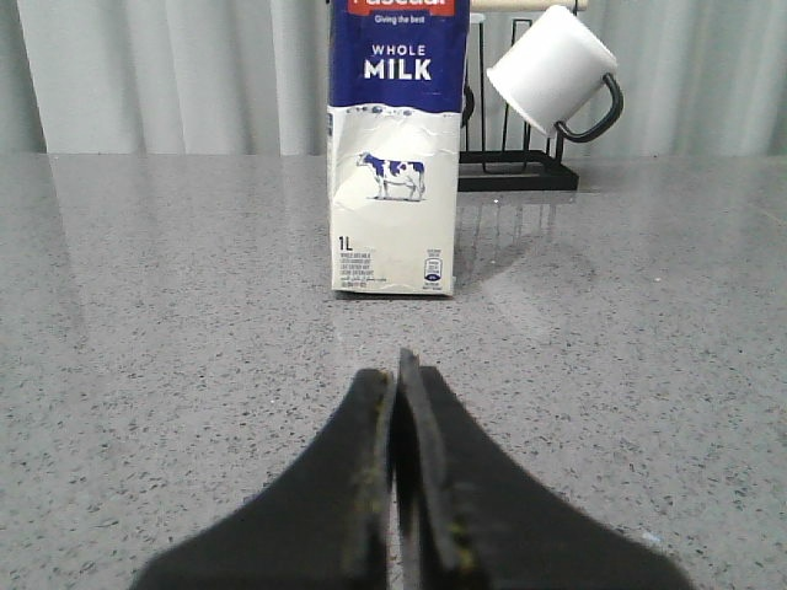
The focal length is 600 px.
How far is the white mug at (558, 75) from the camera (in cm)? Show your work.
Actual size ≈ 11.1 cm
Opposite edges: (521, 38), (609, 126)
Apparent size = sqrt((609 - 521)^2 + (126 - 38)^2) = 124 px
Distance = focal length * actual size / apparent size = 600 * 11.1 / 124 = 53.7 cm
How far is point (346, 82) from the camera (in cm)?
32.1
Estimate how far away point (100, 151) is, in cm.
75.4
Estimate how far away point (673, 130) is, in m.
0.75
